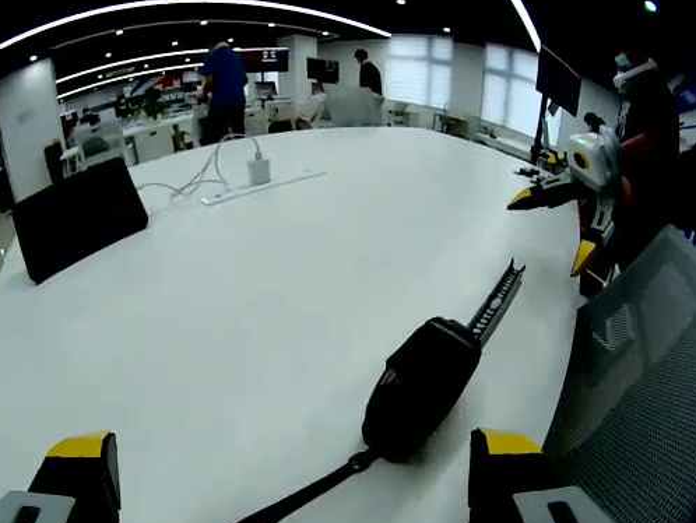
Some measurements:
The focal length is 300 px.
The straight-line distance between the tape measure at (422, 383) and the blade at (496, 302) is 22.3 cm.
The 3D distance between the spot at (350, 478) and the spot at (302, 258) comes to 26.3 cm.
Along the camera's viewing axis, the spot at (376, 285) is 33.2 cm out.
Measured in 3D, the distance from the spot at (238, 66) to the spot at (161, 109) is 141.8 cm.
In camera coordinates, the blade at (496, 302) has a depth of 32.1 cm.
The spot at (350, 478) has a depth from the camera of 15.6 cm.
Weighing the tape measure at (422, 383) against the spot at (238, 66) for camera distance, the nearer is the tape measure at (422, 383).
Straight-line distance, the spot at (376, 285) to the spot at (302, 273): 8.6 cm.
